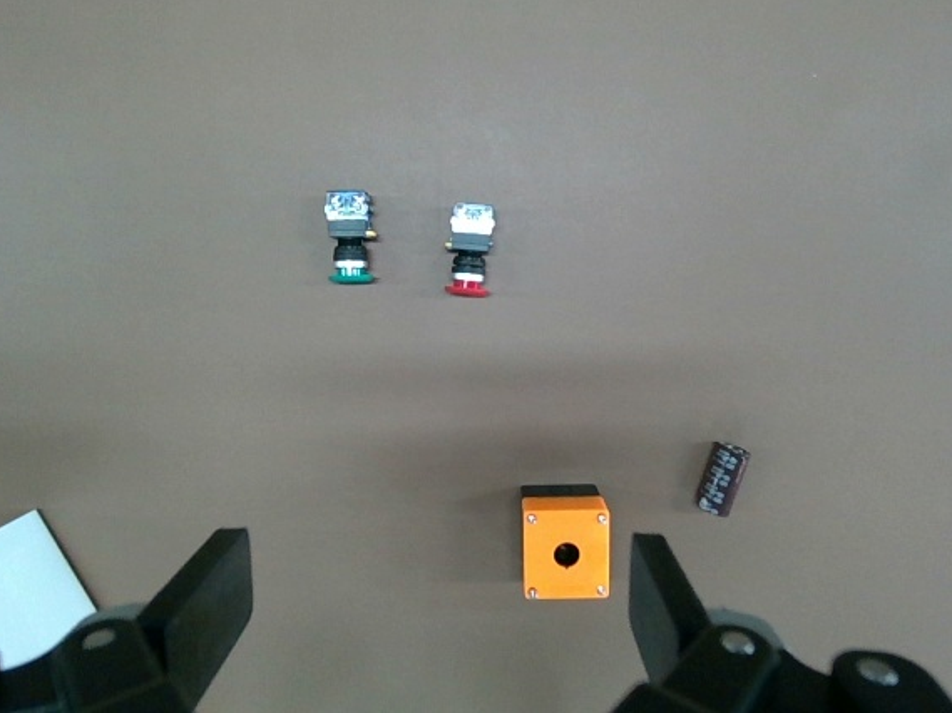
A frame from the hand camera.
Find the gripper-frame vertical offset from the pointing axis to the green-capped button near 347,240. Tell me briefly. It's 7.7 centimeters up.
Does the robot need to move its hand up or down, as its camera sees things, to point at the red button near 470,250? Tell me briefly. Up in the wrist-cam view.
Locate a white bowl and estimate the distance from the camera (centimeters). There isn't a white bowl in this view.
